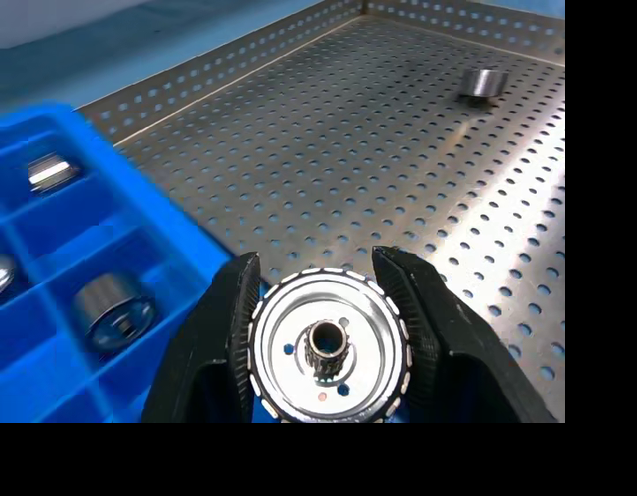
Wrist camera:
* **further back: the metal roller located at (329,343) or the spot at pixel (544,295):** The spot at pixel (544,295)
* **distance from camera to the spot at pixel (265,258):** 0.224m
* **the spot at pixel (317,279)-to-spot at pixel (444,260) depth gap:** 0.128m
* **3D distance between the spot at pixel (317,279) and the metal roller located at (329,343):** 0.016m
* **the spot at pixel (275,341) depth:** 0.083m
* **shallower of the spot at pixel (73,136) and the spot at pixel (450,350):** The spot at pixel (450,350)
